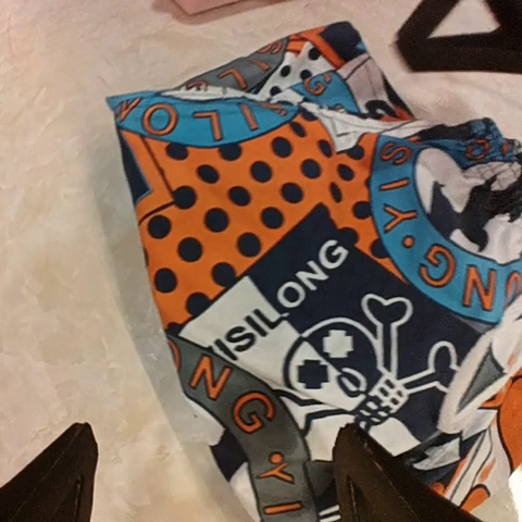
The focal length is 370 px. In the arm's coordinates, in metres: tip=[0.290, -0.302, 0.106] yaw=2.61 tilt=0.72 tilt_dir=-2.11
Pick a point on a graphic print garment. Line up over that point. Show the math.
Graphic print garment: at (338, 241)
Where the gripper would land: (212, 411)
Error right in the image ≈ 0.068 m
Error up in the image ≈ 0.086 m
Image right, in the arm's axes = (cos(yaw), sin(yaw)) = (cos(2.61), sin(2.61)) = (-0.862, 0.507)
Image up, in the arm's axes = (-sin(yaw), cos(yaw)) = (-0.507, -0.862)
Move = error right × image right + error up × image up = 0.068 × (-0.862, 0.507) + 0.086 × (-0.507, -0.862) = (-0.102, -0.040) m
Target = tip + move = (0.290, -0.302) + (-0.102, -0.040) = (0.188, -0.342) m
Distance to move = √((-0.102)² + (-0.040)²) = 0.110 m
Lined up before moving (within 0.02 m)? 0.110 ≥ 0.02, so no
